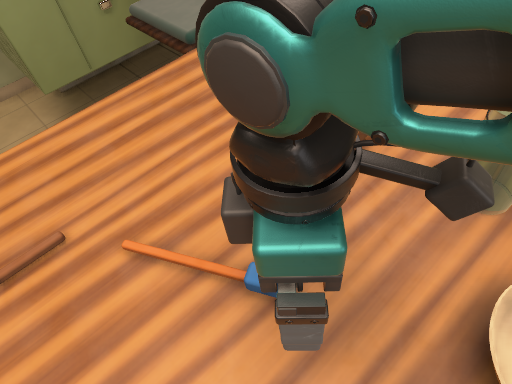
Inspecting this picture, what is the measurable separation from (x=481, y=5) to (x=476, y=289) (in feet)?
1.278

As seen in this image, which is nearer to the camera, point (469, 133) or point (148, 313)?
point (469, 133)

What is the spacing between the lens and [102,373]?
1.220 ft

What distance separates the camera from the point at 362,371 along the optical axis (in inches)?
13.66

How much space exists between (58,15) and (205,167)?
1.481 m

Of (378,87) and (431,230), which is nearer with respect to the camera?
(378,87)

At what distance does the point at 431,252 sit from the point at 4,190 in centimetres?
61.9

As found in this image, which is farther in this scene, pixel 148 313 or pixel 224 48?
pixel 148 313

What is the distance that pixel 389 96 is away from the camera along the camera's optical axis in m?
0.104

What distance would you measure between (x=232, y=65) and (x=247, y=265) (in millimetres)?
336

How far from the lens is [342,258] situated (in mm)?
187

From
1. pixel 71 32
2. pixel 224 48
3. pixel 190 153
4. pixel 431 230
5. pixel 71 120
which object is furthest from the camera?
pixel 71 32

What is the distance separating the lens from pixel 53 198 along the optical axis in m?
0.540

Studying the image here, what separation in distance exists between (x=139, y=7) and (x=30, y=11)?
0.467 m

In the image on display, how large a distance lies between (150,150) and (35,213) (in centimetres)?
19.0

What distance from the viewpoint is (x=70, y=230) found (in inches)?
19.59

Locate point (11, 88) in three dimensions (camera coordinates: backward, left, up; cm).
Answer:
(-239.3, 162.6, 68.8)

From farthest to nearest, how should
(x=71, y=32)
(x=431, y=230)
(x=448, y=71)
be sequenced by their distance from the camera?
(x=71, y=32) > (x=431, y=230) > (x=448, y=71)

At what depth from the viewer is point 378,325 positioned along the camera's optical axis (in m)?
0.373

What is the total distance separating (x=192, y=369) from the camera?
0.365m

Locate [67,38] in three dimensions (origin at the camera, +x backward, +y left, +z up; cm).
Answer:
(-164.0, 85.9, 69.9)

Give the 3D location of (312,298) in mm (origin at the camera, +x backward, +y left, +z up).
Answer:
(-206, -32, -61)

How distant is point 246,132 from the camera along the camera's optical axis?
0.163 m
